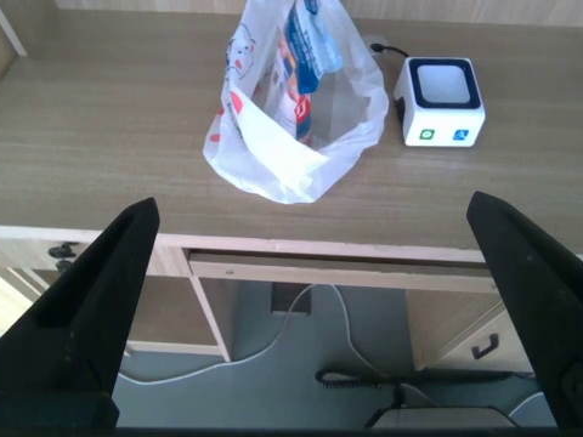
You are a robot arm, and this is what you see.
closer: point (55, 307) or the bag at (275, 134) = point (55, 307)
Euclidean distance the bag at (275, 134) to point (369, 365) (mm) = 810
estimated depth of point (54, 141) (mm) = 518
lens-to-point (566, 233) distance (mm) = 470
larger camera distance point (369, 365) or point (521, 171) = point (369, 365)
